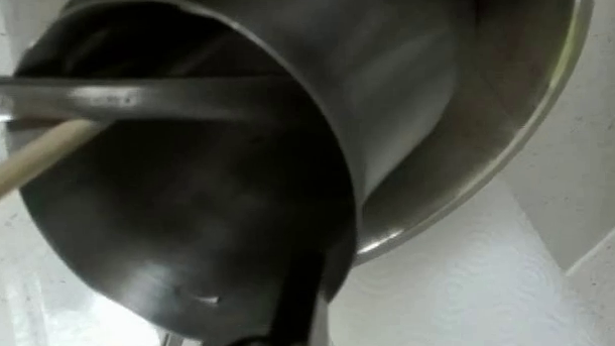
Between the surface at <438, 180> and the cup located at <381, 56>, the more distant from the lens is the surface at <438, 180>.
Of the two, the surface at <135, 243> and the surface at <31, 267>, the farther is the surface at <31, 267>.
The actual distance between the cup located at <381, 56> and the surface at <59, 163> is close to 3 inches.
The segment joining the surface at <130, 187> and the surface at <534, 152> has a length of 14 inches.
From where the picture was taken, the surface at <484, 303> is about 13 inches away.
